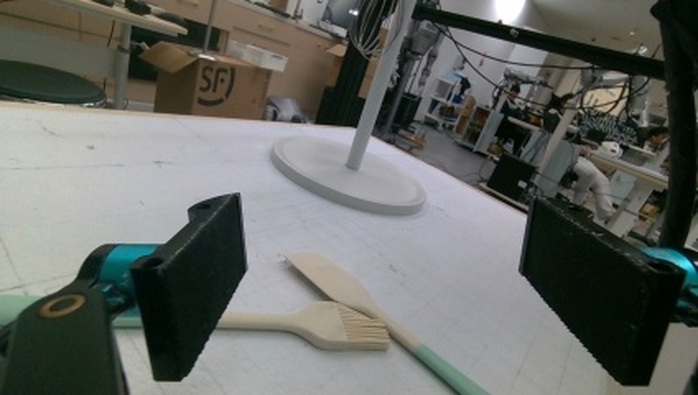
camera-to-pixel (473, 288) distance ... 12.3 inches
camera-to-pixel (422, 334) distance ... 9.2 inches
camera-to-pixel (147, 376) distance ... 5.9 inches
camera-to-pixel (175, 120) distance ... 17.3 inches
